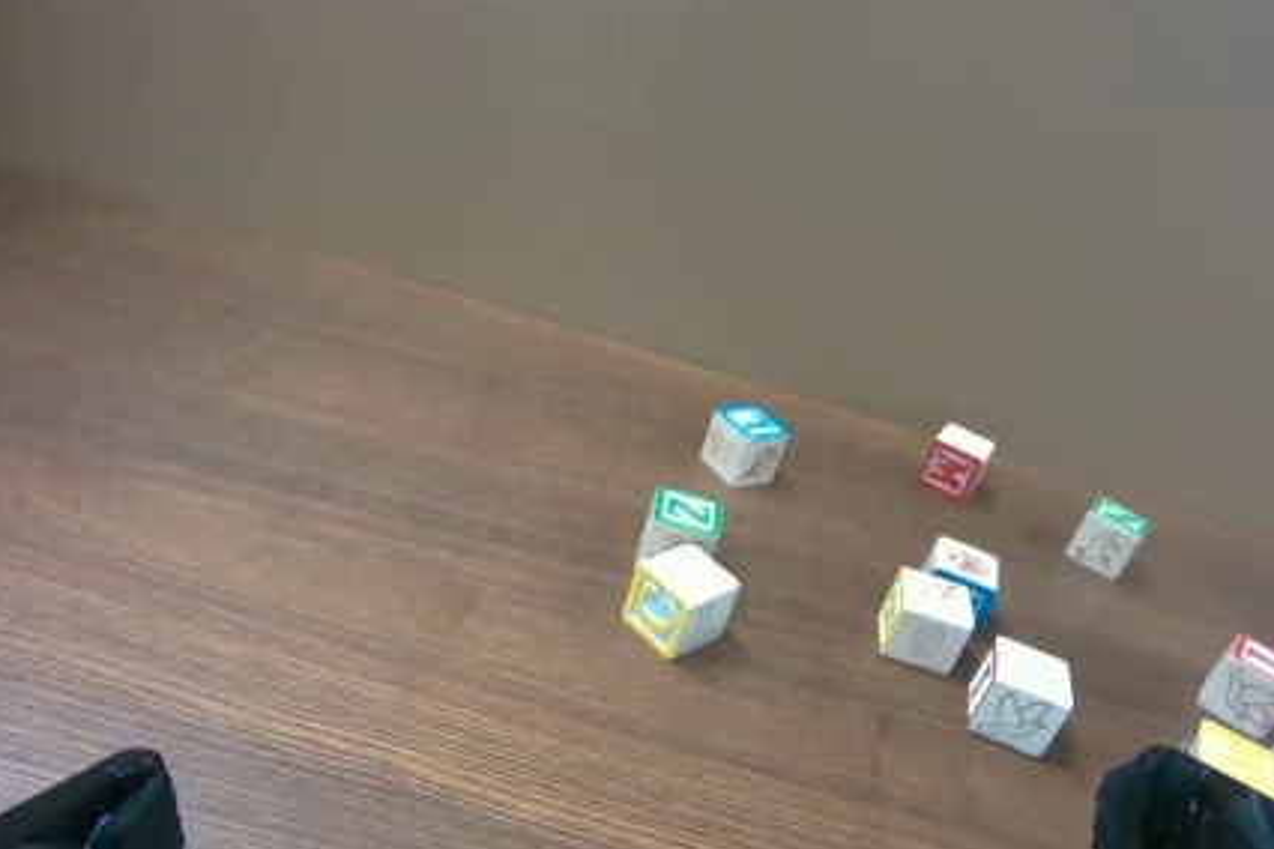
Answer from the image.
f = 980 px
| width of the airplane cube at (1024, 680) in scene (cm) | 4 |
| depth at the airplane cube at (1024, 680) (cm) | 38 |
